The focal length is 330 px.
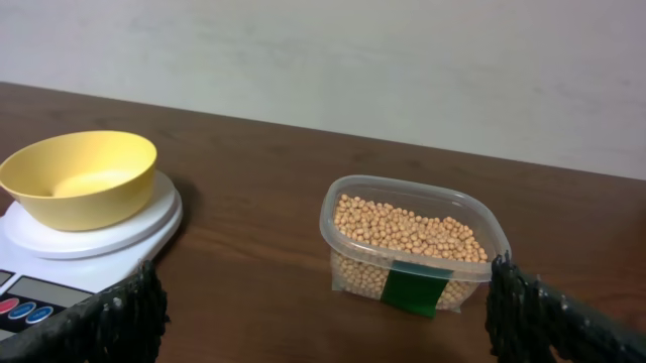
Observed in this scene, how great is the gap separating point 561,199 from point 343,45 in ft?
1.31

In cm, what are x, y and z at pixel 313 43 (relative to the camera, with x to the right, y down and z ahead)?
(-1.1, -22.3, 53.5)

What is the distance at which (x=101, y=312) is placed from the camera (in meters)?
0.07

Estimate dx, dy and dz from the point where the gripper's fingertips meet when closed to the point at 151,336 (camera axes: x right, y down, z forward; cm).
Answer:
(-4.6, 0.8, -0.6)

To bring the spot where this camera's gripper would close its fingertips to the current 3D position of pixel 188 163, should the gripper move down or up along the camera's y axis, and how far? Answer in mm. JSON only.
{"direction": "up", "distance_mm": 58}

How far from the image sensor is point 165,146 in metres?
0.50

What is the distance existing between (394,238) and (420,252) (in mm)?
23

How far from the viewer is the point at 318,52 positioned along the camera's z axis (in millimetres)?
541

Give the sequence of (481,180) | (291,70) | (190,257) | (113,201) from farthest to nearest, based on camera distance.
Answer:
(291,70)
(481,180)
(190,257)
(113,201)

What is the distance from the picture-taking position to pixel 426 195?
0.33 metres

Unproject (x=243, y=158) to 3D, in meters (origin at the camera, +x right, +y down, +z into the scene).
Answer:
(-0.114, -0.031, 0.490)

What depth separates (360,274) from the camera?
0.27 m

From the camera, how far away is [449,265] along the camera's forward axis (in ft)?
0.78

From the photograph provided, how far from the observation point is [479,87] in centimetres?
53.7

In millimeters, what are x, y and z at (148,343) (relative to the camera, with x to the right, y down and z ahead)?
(-46, 44, 87)

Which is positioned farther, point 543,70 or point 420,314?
point 543,70

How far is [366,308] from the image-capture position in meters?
0.28

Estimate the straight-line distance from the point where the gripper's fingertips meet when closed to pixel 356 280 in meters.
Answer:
0.19

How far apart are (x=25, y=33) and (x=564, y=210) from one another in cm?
93.3

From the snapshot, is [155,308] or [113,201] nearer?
[155,308]

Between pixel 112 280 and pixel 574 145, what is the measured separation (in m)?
0.70

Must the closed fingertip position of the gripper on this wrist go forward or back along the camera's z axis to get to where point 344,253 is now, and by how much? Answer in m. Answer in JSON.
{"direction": "forward", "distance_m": 0.159}

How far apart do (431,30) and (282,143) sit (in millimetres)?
294

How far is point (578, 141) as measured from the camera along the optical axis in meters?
0.56

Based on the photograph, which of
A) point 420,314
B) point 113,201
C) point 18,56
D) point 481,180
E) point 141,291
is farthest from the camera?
point 18,56

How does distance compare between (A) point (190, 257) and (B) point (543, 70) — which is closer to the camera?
(A) point (190, 257)

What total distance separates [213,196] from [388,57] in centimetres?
35.0
